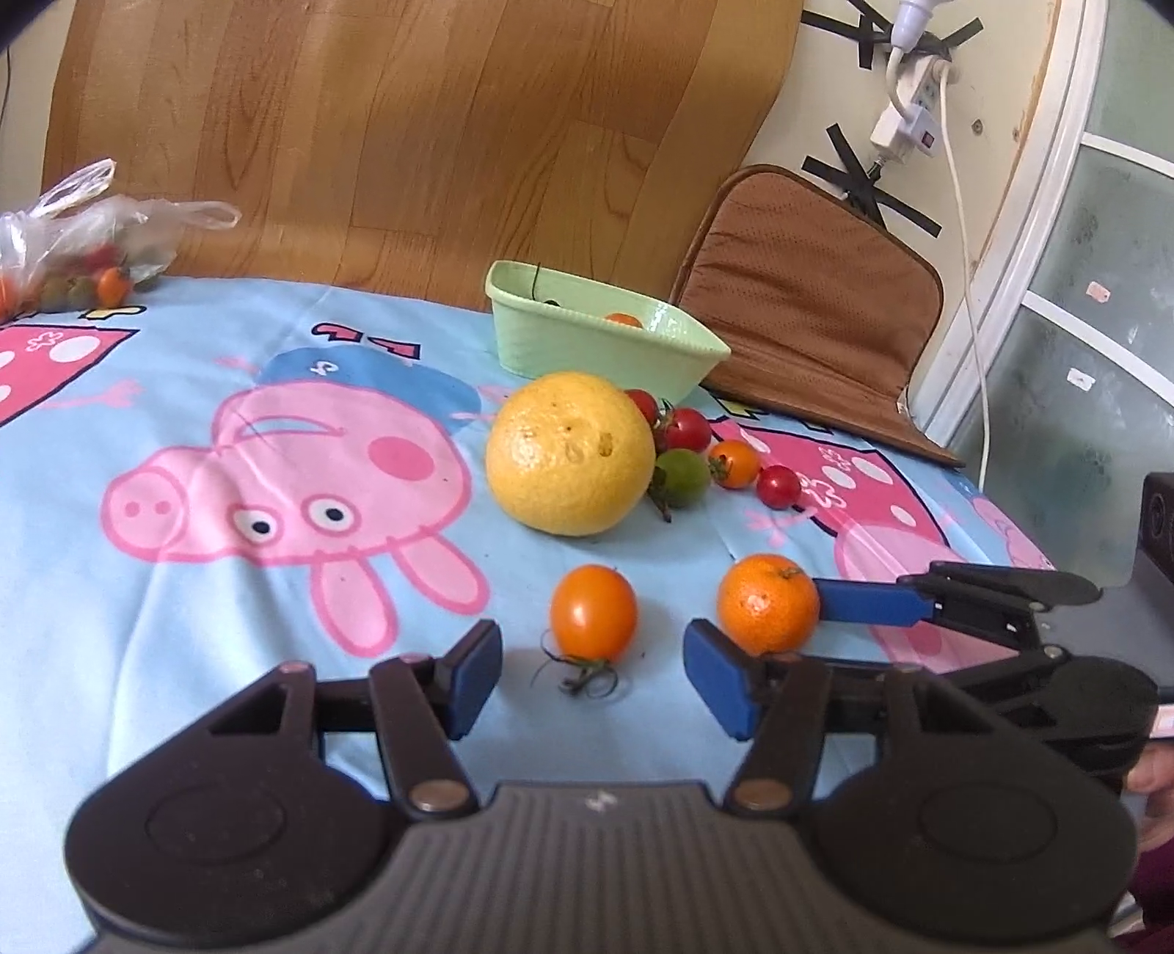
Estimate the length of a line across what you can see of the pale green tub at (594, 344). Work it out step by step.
Real span ≈ 15.4 cm
Edges: (492, 312), (717, 364)
Apparent span = √((717 - 492)² + (364 - 312)²) = 231 px
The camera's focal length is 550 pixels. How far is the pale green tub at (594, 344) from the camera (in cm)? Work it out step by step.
Distance from the camera = focal length · real span / apparent span = 550 · 15.4 / 231 = 36.7 cm
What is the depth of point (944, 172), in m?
0.507
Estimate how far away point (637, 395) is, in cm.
32.0
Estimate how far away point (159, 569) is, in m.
0.141
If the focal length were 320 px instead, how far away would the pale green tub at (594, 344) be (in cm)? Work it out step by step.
Distance from the camera = focal length · real span / apparent span = 320 · 15.4 / 231 = 21.3 cm
